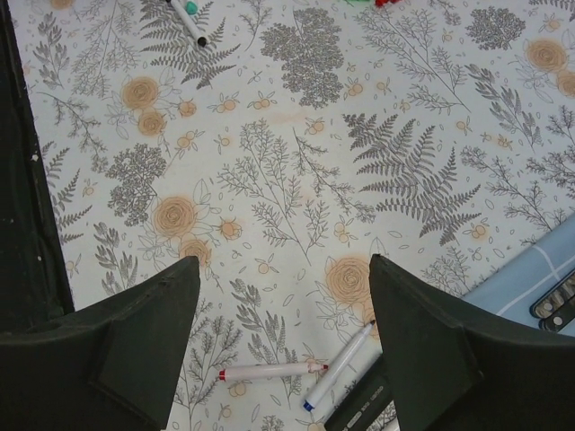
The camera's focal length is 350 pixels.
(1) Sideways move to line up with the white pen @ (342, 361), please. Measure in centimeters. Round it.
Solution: 5 cm right
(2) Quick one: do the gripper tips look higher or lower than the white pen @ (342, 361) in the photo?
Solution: higher
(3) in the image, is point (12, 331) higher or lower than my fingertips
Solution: lower
